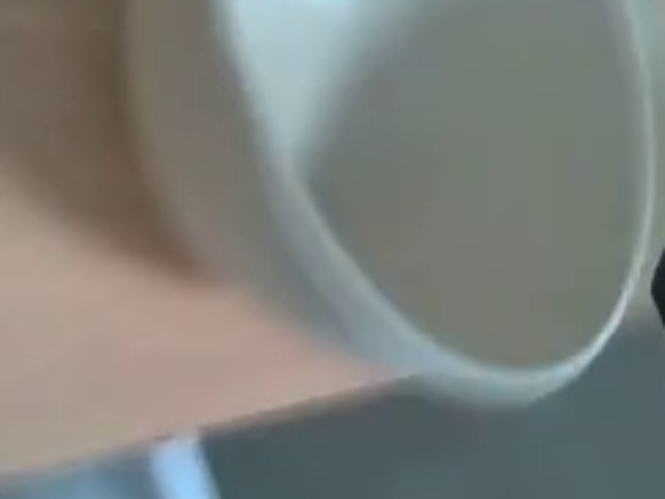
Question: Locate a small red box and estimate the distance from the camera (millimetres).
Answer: Can't see any small red box.

Question: Can you measure point <498, 235> to point <271, 348>? Answer in millimetres. Leave out the unit.
Answer: 66

Question: Out of point <28, 39> and the bowl at <418, 108>, which one is the farther away?
Answer: bowl at <418, 108>

